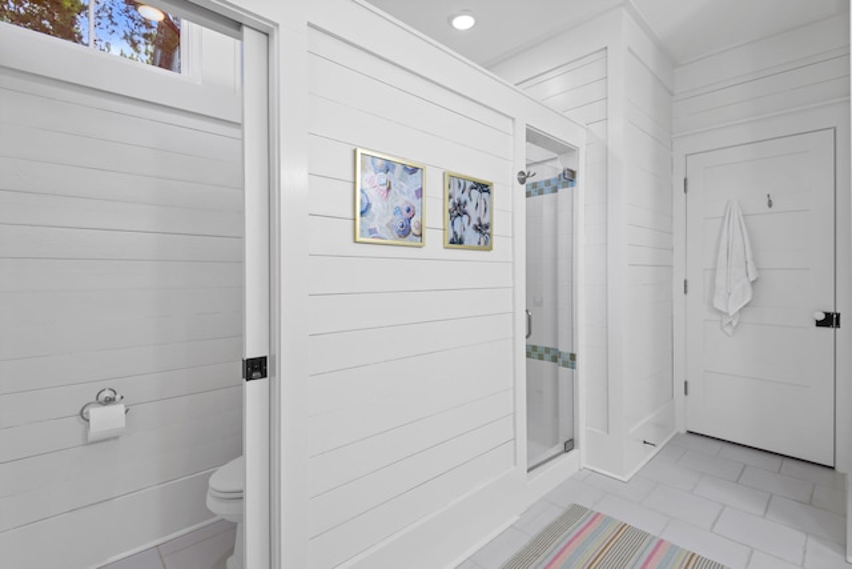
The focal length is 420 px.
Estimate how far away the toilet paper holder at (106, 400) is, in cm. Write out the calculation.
Opposite edges: (79, 416), (128, 407)
Physical size ≈ 22.7 cm
Size in pixels = √((128 - 79)² + (416 - 407)²) = 50 px
Distance = focal length · physical size / size in pixels = 420 · 22.7 / 50 = 190.7 cm
